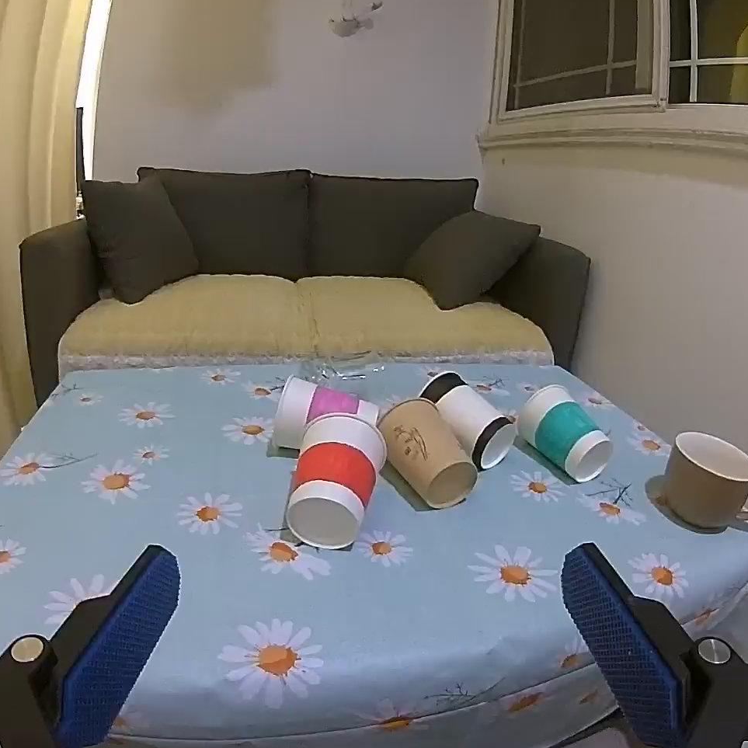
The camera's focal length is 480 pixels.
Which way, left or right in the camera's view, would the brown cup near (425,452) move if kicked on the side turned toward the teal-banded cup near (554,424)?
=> Left.
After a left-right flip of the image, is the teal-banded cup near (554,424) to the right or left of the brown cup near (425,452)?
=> Left.
